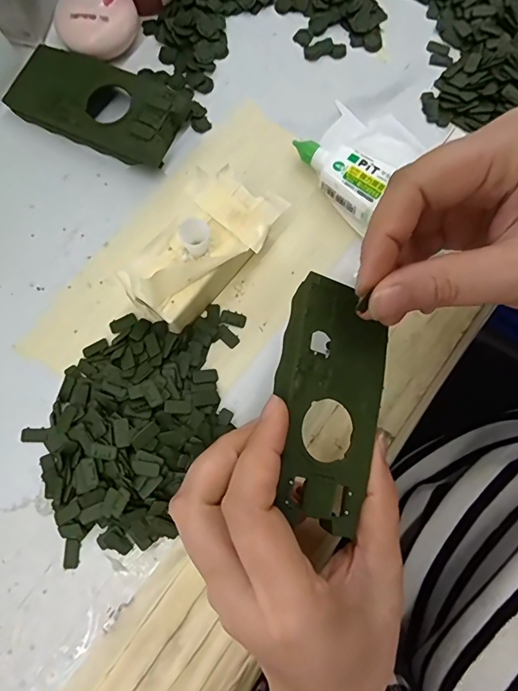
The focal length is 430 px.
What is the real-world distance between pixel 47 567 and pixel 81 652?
0.142ft

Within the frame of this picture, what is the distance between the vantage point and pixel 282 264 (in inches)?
9.71

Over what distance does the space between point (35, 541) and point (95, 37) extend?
0.939 ft

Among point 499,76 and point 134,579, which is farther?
point 499,76

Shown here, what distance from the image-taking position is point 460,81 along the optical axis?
0.266 metres

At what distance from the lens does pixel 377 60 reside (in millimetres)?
277

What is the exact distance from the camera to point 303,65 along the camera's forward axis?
0.276 metres

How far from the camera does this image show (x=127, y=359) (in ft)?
0.734

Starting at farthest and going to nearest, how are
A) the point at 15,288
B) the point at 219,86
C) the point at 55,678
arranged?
the point at 219,86 → the point at 15,288 → the point at 55,678

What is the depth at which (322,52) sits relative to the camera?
0.277 m

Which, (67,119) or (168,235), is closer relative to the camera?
(168,235)

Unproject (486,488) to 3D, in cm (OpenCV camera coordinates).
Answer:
(15.6, 9.9, 29.7)

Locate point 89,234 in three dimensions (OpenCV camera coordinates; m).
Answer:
(-0.099, -0.065, 0.249)

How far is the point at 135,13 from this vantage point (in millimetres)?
267

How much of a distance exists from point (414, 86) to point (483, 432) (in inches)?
10.29

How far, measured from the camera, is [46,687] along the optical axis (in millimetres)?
202

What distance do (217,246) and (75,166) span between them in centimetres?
11.5

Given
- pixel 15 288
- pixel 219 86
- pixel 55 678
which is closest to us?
pixel 55 678

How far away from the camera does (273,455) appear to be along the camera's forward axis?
0.155 m

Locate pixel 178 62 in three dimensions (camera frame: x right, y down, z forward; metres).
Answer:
(-0.051, -0.178, 0.272)

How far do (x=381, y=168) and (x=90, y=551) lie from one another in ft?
0.820

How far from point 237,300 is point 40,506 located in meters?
0.150

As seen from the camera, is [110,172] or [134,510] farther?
[110,172]
